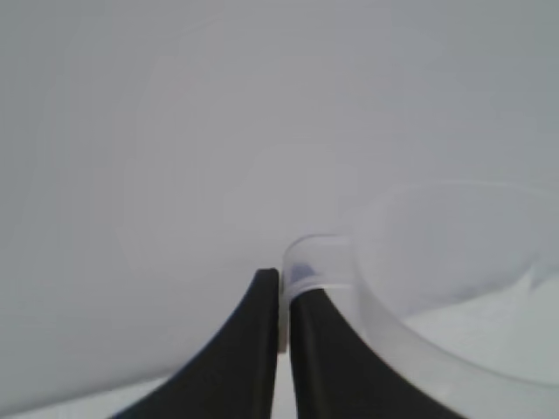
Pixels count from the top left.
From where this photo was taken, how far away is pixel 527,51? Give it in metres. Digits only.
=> 0.35
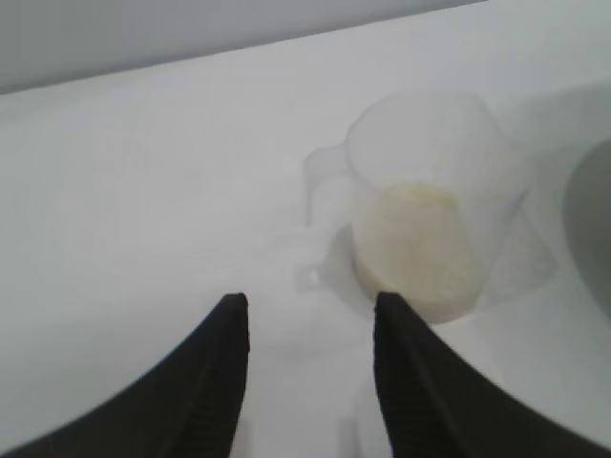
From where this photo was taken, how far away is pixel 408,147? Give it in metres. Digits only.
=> 0.24
